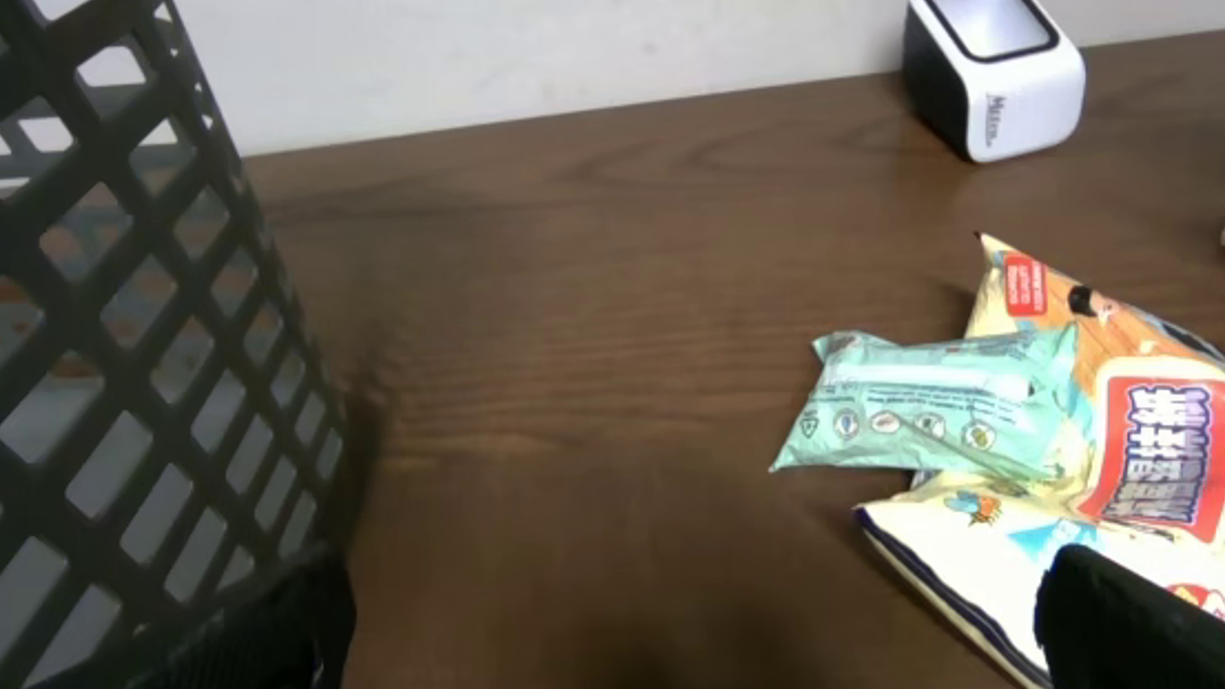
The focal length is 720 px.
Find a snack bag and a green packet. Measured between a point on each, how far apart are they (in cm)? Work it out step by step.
Snack bag: at (1155, 495), depth ≈ 25.8 cm
Green packet: at (953, 406), depth ≈ 28.3 cm
Difference in the image plane ≈ 7.1 cm
Depth difference = 28.3 − 25.8 = 2.5 cm
Straight-line distance = √(difference in the image plane² + depth difference²) = √(7.1² + 2.5²) = 7.5 cm
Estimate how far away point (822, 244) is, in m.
0.443
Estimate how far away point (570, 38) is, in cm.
56.1
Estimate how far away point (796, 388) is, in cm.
36.2
